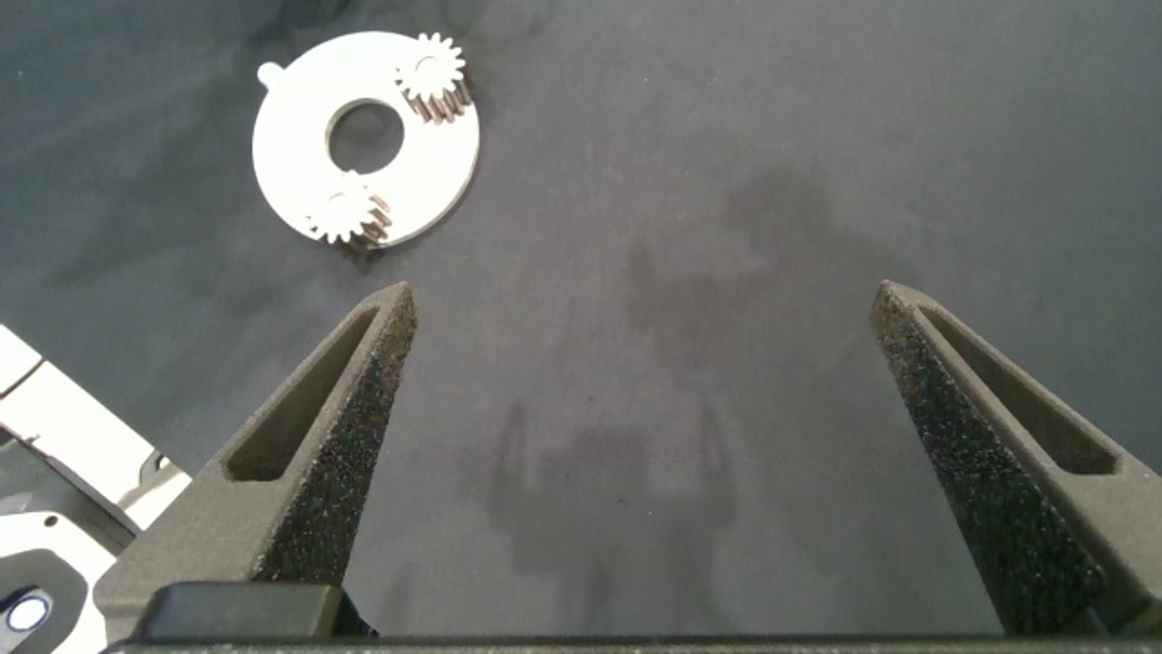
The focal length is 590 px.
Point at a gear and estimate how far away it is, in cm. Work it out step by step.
Location: (429, 79)
Opposite edges: (399, 85), (463, 73)
Size in pixels = sqrt((463 - 399)^2 + (85 - 73)^2) = 65 px
Real size ≈ 3.8 cm
Depth = focal length * real size / size in pixels = 590 * 3.8 / 65 = 34.5 cm
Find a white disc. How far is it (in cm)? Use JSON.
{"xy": [340, 79], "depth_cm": 35.8}
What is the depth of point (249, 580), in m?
0.06
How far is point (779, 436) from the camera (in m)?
0.33
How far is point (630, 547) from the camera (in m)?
0.32
